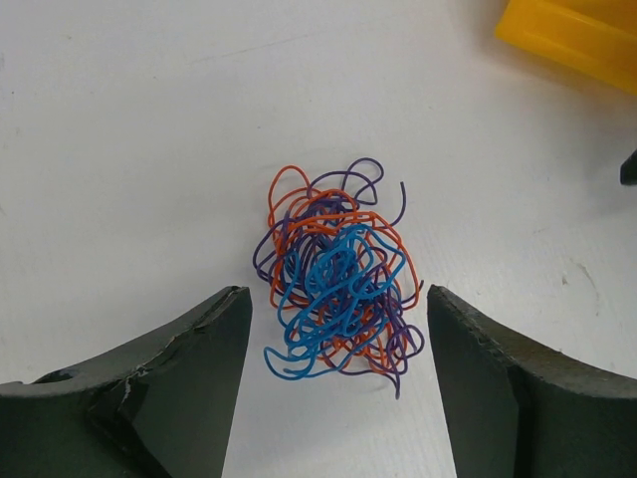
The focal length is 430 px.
the depth at point (528, 403)? Use a full sentence. The depth of point (528, 403) is 2.6 in.
Any idea how far point (323, 334) is from point (179, 412)? Use a full sentence. Point (179, 412) lies at a distance from point (323, 334) of about 5.5 in.
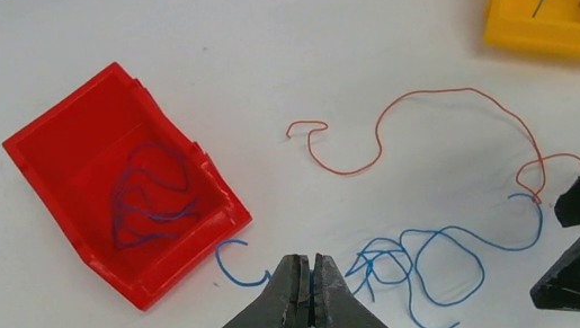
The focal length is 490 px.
the depth at point (205, 46)? Use a full sentence. The depth of point (205, 46) is 21.5 in.
Any idea how far point (498, 33) is from point (205, 46)? Use a full sentence. Point (205, 46) lies at a distance from point (498, 33) of about 11.8 in.
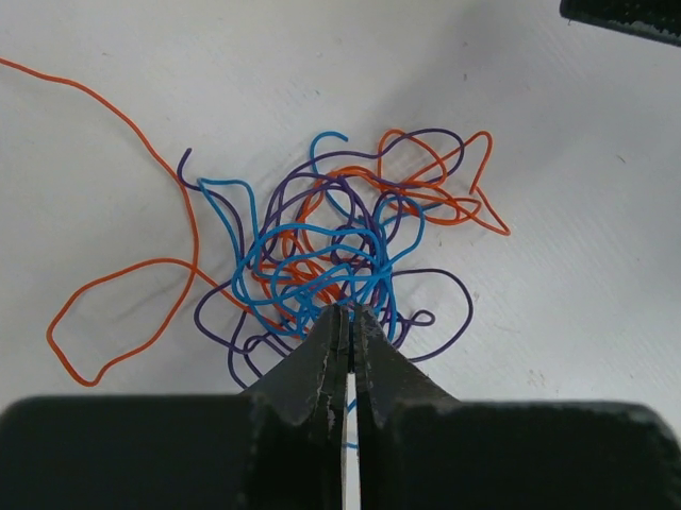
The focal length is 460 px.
the depth at point (184, 132)? Use a full sentence. The depth of point (184, 132) is 8.3 in.
Any idea how far point (576, 225) is from point (579, 104)? Use a full sentence. Point (579, 104) lies at a distance from point (576, 225) of about 2.6 in.
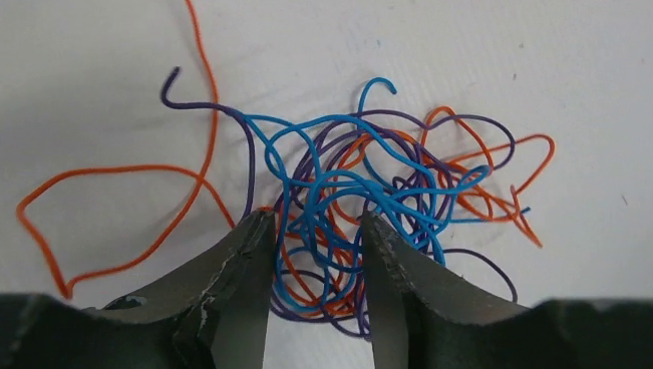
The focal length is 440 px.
the depth at point (215, 294)? Use a full sentence. The depth of point (215, 294) is 3.1 in.
Any idea how far point (215, 294) is from point (541, 121)? Use a full sentence. Point (541, 121) lies at a distance from point (215, 294) of about 7.9 in.
